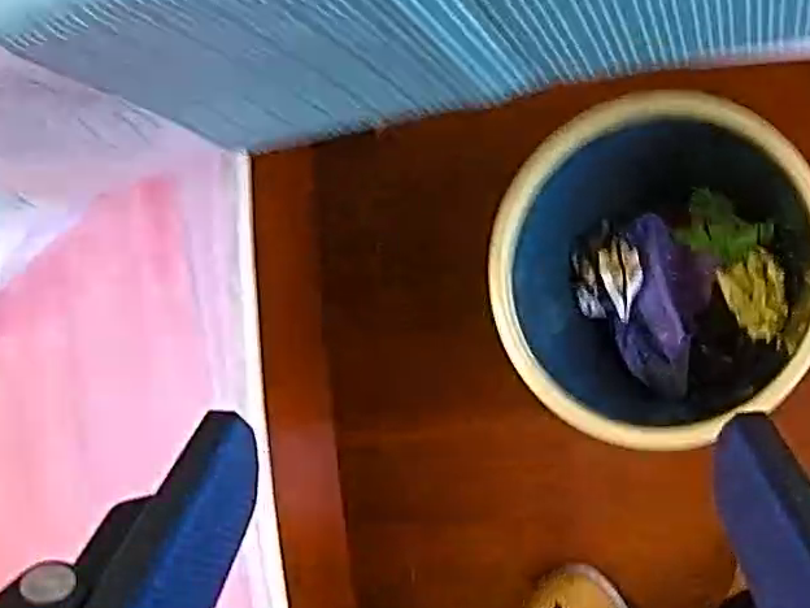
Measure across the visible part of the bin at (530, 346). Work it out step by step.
True size ≈ 24.4 cm
Edges: (663, 91), (663, 450)
Size in the image = 450 - 91 = 359 px
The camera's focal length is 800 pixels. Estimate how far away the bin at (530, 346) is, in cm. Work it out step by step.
Distance = focal length × true size / size in the image = 800 × 24.4 / 359 = 54.4 cm
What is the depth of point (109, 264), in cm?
43.6
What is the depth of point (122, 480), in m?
0.410
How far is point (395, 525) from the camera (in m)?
0.808
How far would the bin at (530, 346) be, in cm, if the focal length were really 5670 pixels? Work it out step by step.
Distance = focal length × true size / size in the image = 5670 × 24.4 / 359 = 385.4 cm
